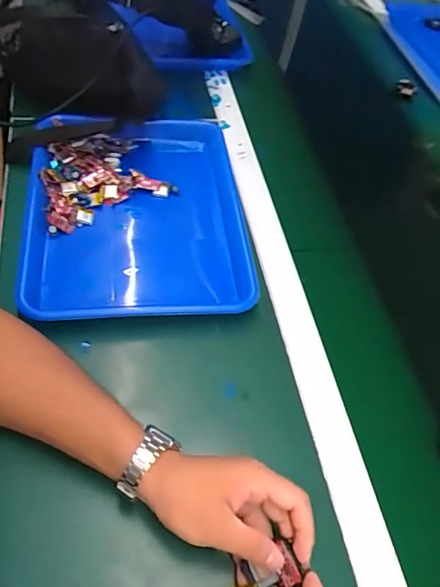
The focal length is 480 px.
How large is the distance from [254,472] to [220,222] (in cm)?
32.9

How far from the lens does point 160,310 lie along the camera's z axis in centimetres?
48.5

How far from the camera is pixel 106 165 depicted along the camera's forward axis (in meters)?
0.61

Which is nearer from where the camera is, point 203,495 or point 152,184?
point 203,495

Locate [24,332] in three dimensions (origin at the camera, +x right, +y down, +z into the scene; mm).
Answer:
(-171, 34, 418)

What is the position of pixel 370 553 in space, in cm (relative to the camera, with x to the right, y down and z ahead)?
(13.1, 22.7, 41.5)

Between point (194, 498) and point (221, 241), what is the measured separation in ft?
1.05

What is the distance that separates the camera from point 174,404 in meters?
0.47

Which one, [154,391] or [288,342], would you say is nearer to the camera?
[154,391]

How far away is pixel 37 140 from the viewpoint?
617 millimetres

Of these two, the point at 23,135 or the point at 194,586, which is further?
the point at 23,135

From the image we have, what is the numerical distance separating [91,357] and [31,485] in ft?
0.43

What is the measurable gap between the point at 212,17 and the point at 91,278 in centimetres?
51.6

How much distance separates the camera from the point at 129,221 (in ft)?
1.90

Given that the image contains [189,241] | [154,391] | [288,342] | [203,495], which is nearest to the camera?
[203,495]

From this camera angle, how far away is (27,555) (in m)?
0.37

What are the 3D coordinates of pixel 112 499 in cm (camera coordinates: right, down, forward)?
(-8.9, 17.0, 39.3)

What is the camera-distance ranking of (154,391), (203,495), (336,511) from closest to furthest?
(203,495) → (336,511) → (154,391)

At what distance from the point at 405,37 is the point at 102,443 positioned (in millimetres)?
1018

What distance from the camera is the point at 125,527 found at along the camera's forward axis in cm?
38.7

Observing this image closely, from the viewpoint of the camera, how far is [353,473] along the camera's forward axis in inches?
18.15

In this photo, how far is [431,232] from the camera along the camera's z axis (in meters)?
1.18

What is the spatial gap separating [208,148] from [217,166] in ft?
0.12
